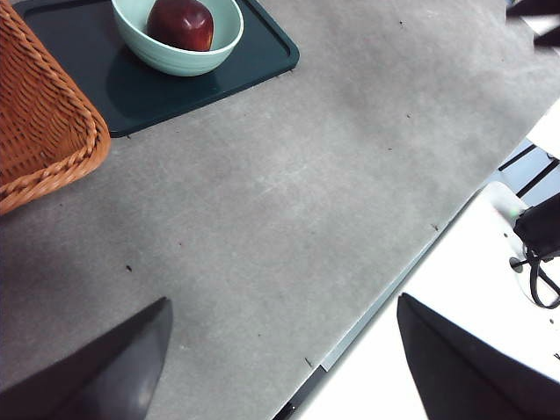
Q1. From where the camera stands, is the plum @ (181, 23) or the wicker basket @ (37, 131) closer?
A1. The wicker basket.

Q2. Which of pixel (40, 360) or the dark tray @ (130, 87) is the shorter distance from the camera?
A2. Pixel (40, 360).

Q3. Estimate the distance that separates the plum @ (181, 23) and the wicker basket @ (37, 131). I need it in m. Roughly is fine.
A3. Roughly 0.16 metres.

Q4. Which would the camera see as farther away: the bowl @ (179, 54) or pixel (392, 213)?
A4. Pixel (392, 213).

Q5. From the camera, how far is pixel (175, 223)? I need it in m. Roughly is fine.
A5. Roughly 0.33 metres.

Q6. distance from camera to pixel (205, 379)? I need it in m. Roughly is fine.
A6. Roughly 0.29 metres.

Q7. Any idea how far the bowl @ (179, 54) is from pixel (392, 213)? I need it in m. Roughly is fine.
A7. Roughly 0.26 metres.

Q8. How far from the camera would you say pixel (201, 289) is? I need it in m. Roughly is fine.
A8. Roughly 0.32 metres.

